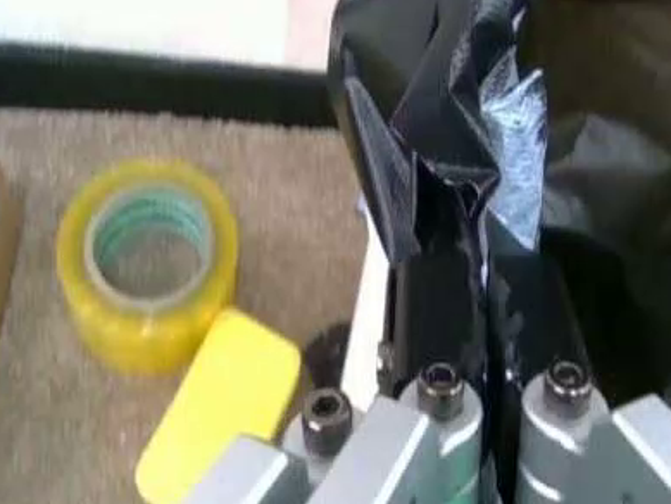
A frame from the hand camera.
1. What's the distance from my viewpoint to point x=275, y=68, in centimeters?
~52.6 cm
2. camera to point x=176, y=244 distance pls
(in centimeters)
~48.4 cm
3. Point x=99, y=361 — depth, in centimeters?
~43.6 cm
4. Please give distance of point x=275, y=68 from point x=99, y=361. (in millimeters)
~236 mm
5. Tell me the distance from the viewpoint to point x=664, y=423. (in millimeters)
~70 mm
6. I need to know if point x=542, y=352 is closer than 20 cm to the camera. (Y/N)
Y
